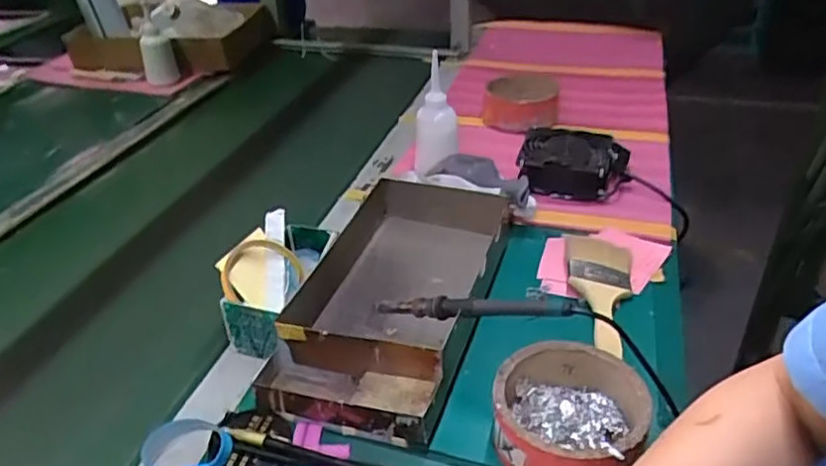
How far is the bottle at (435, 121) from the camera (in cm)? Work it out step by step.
Opposite edges: (433, 49), (433, 167)
Physical span ≈ 16.5 cm
Span in pixels = 167 − 49 = 118 px
Focal length ≈ 650 px
Distance from the camera = focal length × physical span / span in pixels = 650 × 16.5 / 118 = 90.9 cm
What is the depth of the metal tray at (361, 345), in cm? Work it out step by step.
Opposite edges: (433, 185), (340, 432)
Physical span ≈ 27.4 cm
Span in pixels = √((433 − 340)² + (432 − 185)²) = 264 px
Distance from the camera = focal length × physical span / span in pixels = 650 × 27.4 / 264 = 67.5 cm
